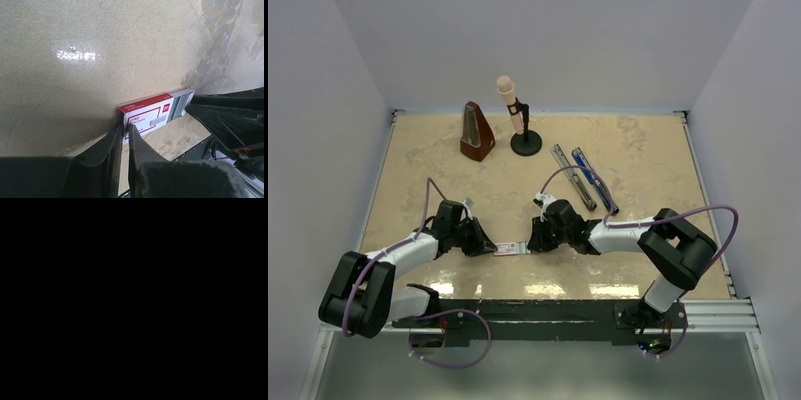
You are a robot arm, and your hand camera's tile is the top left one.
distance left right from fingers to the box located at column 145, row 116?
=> 19 mm right.
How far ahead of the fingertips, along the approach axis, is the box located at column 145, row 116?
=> 12 mm.
